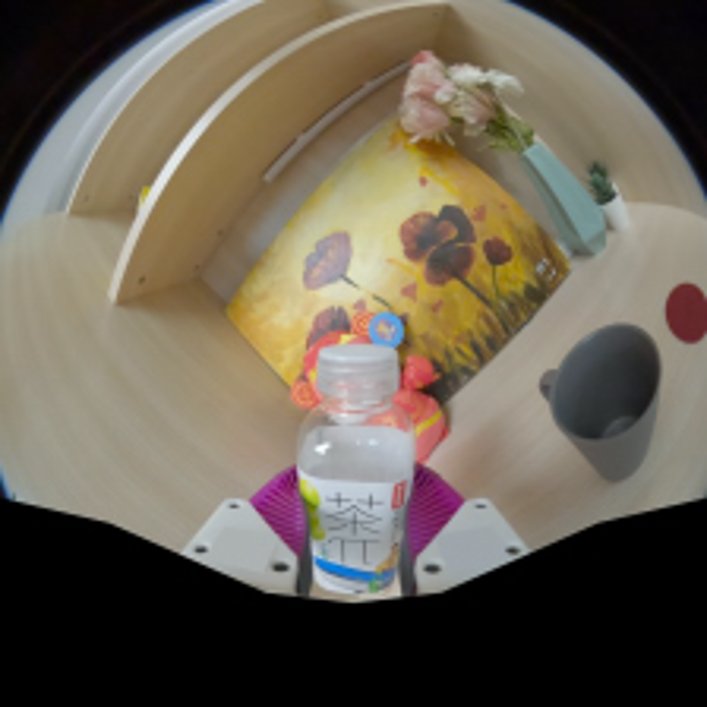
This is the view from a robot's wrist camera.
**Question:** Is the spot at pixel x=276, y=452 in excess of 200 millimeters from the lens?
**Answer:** Yes.

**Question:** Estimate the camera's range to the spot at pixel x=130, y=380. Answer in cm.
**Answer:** 24.2 centimeters.

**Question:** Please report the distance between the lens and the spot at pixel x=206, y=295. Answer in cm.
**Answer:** 48.8 centimeters.

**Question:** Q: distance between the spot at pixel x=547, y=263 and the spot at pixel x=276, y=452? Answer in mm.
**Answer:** 500 millimeters.

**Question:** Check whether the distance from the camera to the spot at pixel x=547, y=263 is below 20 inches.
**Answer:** Yes.

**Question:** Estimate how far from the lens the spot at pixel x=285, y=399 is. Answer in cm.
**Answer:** 45.7 centimeters.

